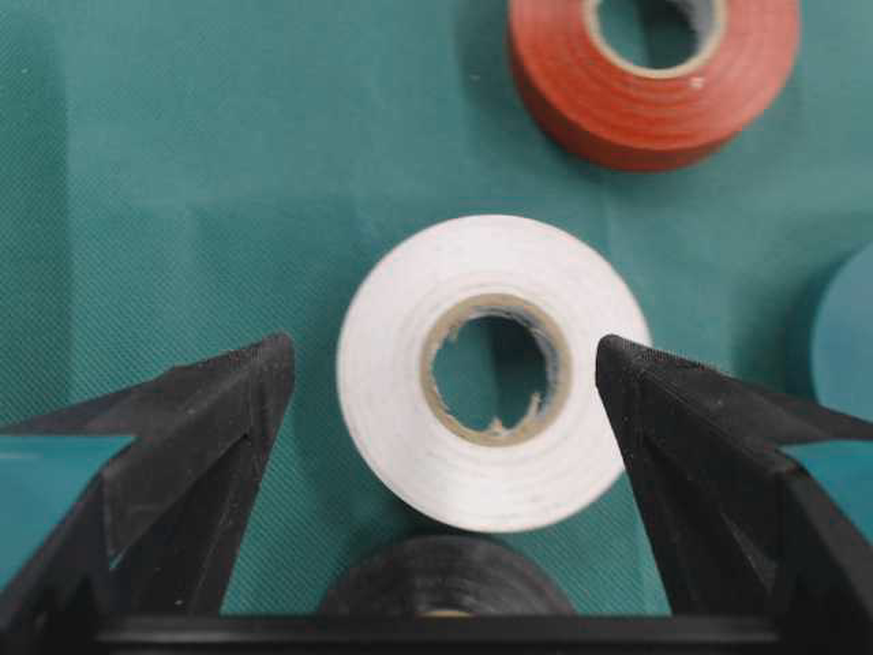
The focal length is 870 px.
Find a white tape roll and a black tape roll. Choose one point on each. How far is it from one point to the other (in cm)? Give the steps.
White tape roll: pixel (411, 408), depth ≈ 20.6 cm
Black tape roll: pixel (445, 580), depth ≈ 20.2 cm
Difference across the image ≈ 4.0 cm
Depth difference = 20.6 - 20.2 = 0.4 cm
Distance = √(difference across the image² + depth difference²) = √(4.0² + 0.4²) = 4.0 cm
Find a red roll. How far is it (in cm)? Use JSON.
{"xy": [655, 68], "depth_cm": 23.9}
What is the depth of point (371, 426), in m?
0.206
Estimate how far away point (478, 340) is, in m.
0.228
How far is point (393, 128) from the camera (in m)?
0.236
